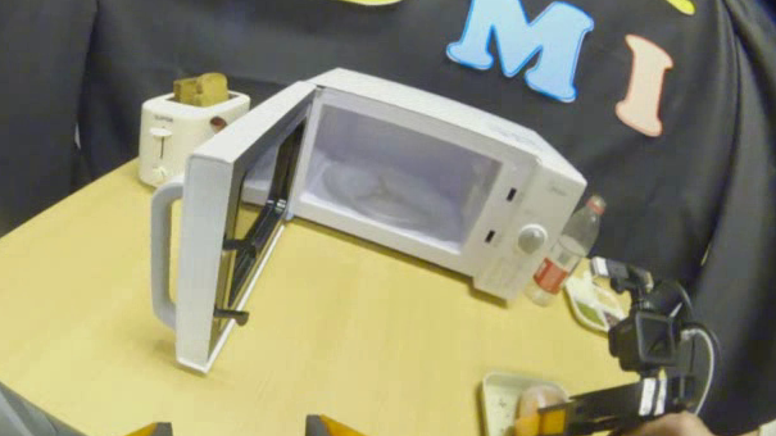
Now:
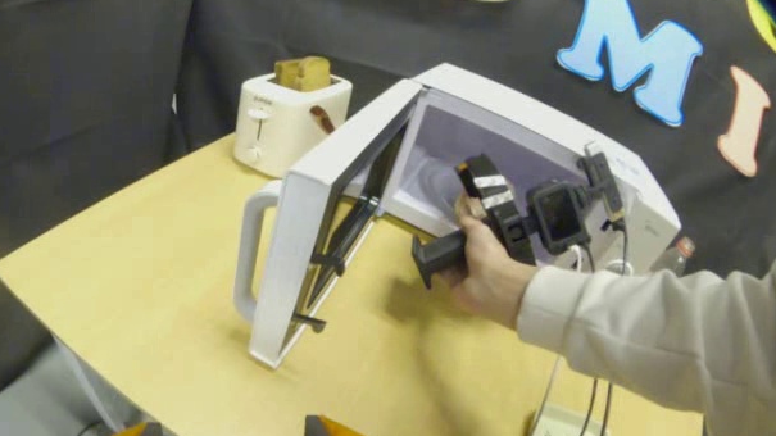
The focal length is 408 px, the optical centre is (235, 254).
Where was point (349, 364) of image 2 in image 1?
[282, 363]
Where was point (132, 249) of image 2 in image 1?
[45, 273]
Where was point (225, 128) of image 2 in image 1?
[128, 154]
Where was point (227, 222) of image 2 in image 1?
[137, 237]
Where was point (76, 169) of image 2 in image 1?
out of view
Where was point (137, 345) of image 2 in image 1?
[62, 367]
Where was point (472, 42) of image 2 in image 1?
[363, 47]
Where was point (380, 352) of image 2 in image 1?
[310, 347]
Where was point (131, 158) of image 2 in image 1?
[37, 191]
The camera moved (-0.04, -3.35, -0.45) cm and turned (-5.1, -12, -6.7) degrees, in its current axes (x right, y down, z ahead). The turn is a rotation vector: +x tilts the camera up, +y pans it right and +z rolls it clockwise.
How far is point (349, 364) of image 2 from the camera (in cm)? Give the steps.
Match in image 1: (282, 363)
Lens distortion: too large to triangulate
Estimated depth ≈ 43.9 cm
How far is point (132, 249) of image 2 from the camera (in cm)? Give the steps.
Match in image 1: (45, 273)
Lens distortion: too large to triangulate
Estimated depth ≈ 55.0 cm
